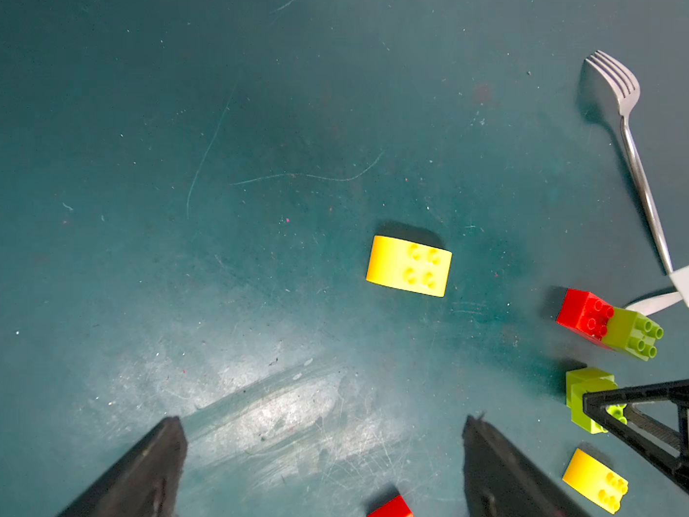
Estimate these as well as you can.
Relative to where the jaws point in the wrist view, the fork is 87 millimeters up.
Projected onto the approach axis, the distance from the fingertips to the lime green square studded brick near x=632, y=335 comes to 149 millimeters.
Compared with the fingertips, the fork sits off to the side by 253 millimeters to the right.
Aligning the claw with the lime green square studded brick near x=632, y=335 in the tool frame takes 251 millimeters to the right and 89 millimeters down.
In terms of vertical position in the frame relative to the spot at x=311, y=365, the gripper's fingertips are further down.
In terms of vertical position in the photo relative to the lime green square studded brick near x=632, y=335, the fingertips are further down.
